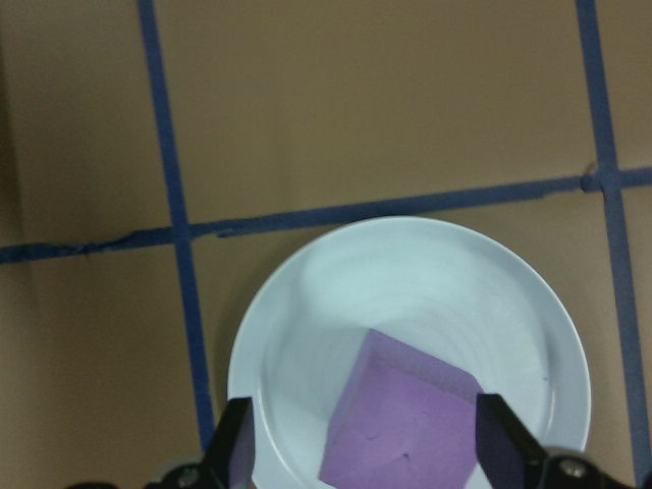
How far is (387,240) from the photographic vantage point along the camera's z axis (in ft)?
0.829

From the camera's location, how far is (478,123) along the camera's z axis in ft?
0.833

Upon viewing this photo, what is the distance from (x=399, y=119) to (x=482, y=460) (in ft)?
0.568

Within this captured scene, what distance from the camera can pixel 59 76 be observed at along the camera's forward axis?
273 mm

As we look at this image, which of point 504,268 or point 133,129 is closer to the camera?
point 504,268

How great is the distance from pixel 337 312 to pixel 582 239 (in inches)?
5.37

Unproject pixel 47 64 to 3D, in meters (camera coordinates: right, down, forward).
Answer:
(-0.165, -0.104, 0.273)

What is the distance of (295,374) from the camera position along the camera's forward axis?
26.1 cm

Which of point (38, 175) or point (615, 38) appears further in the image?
point (38, 175)

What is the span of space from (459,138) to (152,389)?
224mm

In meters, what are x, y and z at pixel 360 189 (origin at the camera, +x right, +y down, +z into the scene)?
(0.017, -0.030, 0.260)

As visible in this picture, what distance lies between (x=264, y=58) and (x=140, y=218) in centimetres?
11.5

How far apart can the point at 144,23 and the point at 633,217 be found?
290mm

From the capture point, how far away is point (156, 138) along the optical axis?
0.883ft

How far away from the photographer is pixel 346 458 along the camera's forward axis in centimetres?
20.0

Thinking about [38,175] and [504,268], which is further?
[38,175]

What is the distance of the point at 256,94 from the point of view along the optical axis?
0.865 ft

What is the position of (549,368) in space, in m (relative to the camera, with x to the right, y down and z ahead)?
(0.116, 0.066, 0.249)

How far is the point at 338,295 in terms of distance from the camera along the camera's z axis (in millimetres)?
258

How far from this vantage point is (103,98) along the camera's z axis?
271 millimetres
